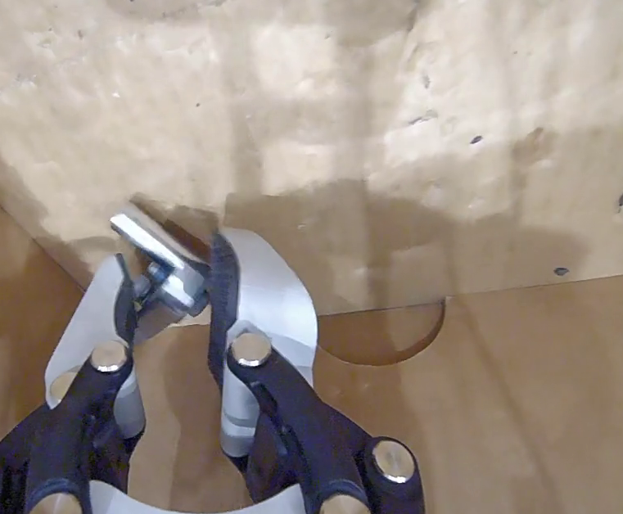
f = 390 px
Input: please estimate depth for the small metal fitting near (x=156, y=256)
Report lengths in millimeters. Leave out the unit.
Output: 111
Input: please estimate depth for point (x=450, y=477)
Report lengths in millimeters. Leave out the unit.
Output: 114
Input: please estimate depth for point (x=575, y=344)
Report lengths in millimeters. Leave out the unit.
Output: 131
